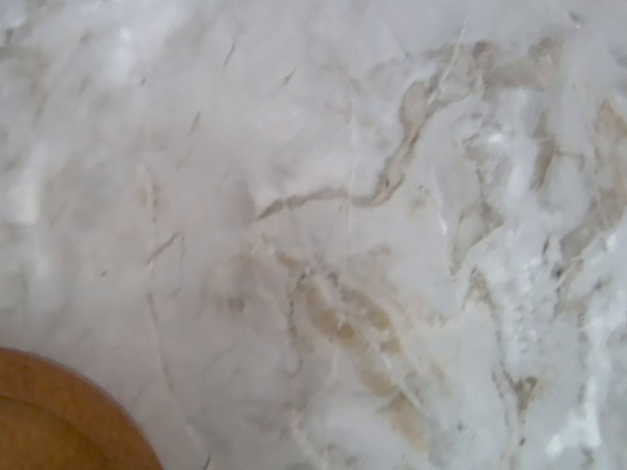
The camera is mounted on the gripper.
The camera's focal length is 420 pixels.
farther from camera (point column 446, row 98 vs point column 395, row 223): point column 446, row 98
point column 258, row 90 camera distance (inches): 5.6
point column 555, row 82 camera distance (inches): 8.1
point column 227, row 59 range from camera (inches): 5.5
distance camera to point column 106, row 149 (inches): 4.5
